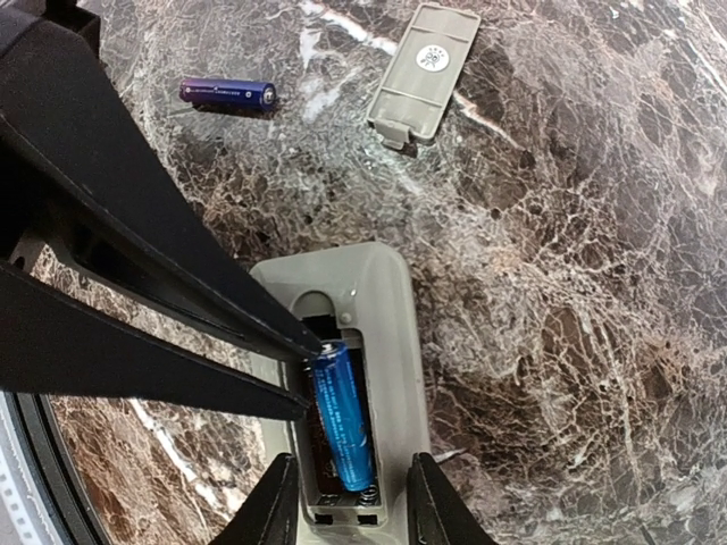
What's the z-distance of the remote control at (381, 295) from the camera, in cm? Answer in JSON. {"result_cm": 9.8}
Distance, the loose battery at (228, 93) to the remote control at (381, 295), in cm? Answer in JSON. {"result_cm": 9.5}
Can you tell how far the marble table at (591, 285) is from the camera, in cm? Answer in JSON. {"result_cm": 10.3}
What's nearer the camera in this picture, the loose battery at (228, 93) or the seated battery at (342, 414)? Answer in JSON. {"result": "seated battery"}
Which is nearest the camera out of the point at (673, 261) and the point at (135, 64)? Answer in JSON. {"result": "point at (673, 261)"}
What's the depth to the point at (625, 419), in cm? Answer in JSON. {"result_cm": 9.6}
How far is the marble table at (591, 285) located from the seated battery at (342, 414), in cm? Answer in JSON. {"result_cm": 8.2}
